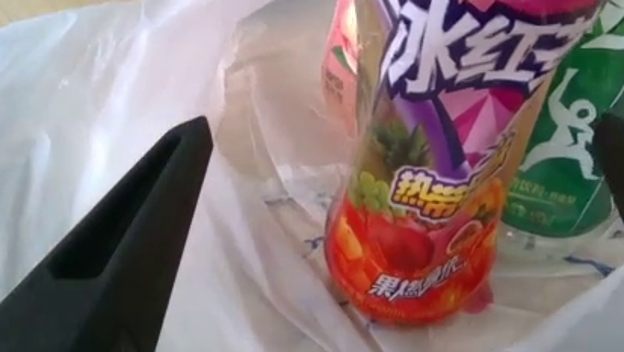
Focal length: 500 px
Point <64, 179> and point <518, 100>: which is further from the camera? point <64, 179>
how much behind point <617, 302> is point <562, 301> 46 mm
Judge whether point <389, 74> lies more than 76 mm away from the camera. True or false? true
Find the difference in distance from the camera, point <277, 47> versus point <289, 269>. 68 mm
